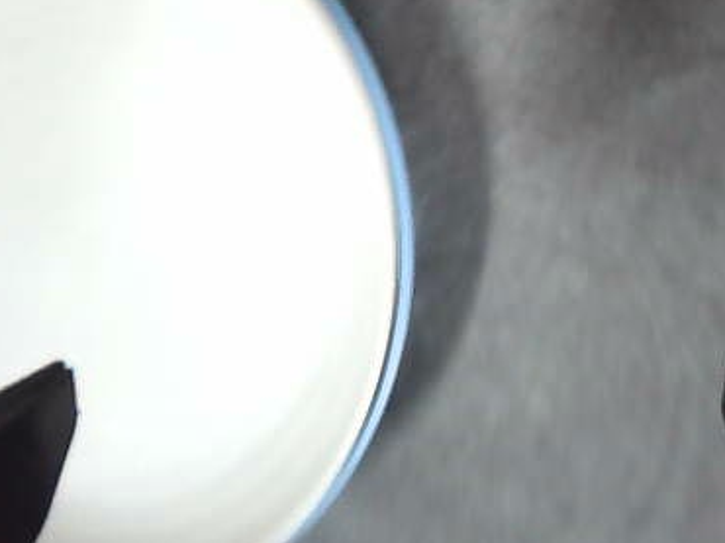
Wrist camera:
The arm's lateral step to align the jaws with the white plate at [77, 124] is 90 millimeters to the left.
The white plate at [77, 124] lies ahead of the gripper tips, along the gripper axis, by 130 millimeters.
